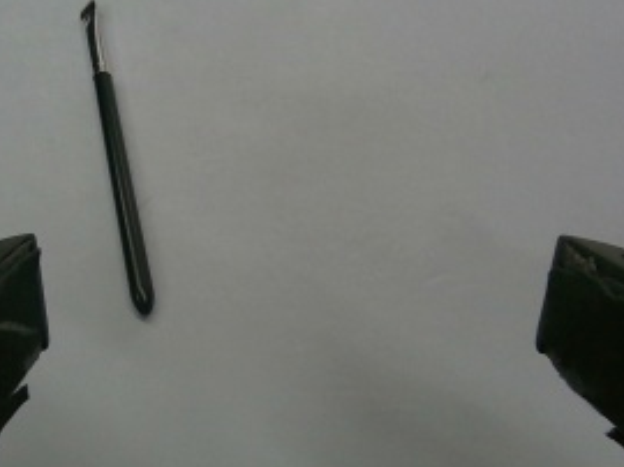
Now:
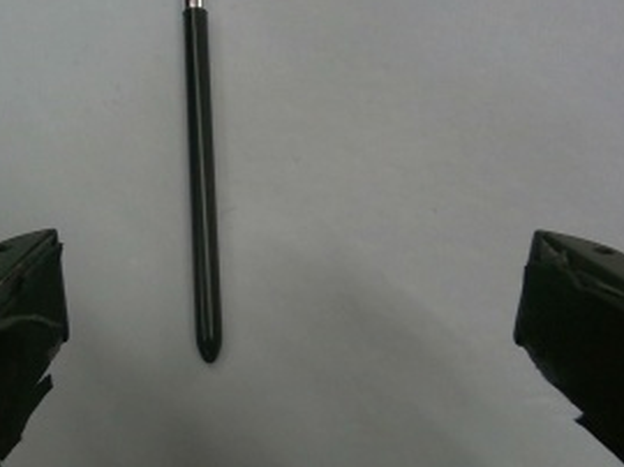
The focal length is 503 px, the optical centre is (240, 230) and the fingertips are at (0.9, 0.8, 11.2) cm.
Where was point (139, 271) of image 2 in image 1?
[79, 259]
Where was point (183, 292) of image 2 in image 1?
[117, 267]
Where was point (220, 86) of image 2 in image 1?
[128, 118]
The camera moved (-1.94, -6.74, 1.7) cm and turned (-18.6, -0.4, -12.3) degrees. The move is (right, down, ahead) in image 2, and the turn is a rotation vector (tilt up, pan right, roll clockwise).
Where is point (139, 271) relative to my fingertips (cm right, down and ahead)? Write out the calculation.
Match in image 1: (79, 259)
Lens distortion: small
With the camera's turn undone = (79, 259) rotated by (18.6, 0.4, 12.3) degrees = (91, 57)
Disparity in y = 57 − 271 = -214 px
Pixels from centre = 57 − 230 = -173 px
Depth = (focal length × move down − pixels from centre × move ahead) ÷ disparity = (503 × (-6.74) − (-173) × 1.7) ÷ (-214) = (-3390.22 − (-294.1)) ÷ (-214) = -3096.12 ÷ (-214) = 14.5 cm
Right of the camera = (x − centre x) × depth ÷ focal length = (139 − 240) × 14.5 ÷ 503 = -2.9 cm
Down from the camera = (y − centre y) × depth ÷ focal length = (271 − 230) × 14.5 ÷ 503 = 1.2 cm
From the fingertips = (right, down, depth) − fingertips = (-2.9, 1.2, 14.5) − (0.9, 0.8, 11.2) = (-3.8, 0.4, 3.3) cm
Between the fingers? no
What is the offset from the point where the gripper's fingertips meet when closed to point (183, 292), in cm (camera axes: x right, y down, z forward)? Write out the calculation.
Match in image 1: (117, 267)
Lens distortion: small
With the camera's turn undone = (117, 267) rotated by (18.6, 0.4, 12.3) degrees = (129, 74)
Disparity in y = 74 − 292 = -218 px
Pixels from centre = 74 − 230 = -156 px
Depth = (focal length × move down − pixels from centre × move ahead) ÷ disparity = (503 × (-6.74) − (-156) × 1.7) ÷ (-218) = (-3390.22 − (-265.2)) ÷ (-218) = -3125.02 ÷ (-218) = 14.3 cm
Right of the camera = (x − centre x) × depth ÷ focal length = (183 − 240) × 14.3 ÷ 503 = -1.6 cm
Down from the camera = (y − centre y) × depth ÷ focal length = (292 − 230) × 14.3 ÷ 503 = 1.8 cm
From the fingertips = (right, down, depth) − fingertips = (-1.6, 1.8, 14.3) − (0.9, 0.8, 11.2) = (-2.5, 1.0, 3.1) cm
Between the fingers? no
